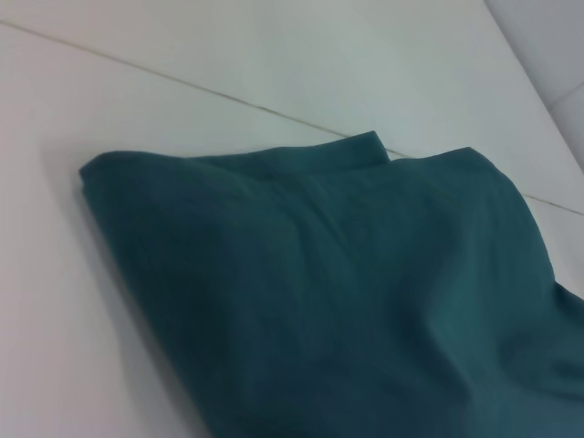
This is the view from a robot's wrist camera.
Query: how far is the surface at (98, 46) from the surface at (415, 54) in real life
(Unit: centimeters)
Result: Roughly 38.5 centimeters
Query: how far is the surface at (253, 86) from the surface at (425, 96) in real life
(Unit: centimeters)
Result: Roughly 24.2 centimeters
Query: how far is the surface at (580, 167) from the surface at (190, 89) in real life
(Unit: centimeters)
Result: Roughly 64.3 centimeters
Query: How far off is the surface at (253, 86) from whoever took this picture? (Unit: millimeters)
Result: Roughly 358 millimeters
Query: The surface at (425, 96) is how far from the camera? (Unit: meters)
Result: Roughly 0.540 meters
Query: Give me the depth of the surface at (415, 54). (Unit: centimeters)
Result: Roughly 58.3 centimeters
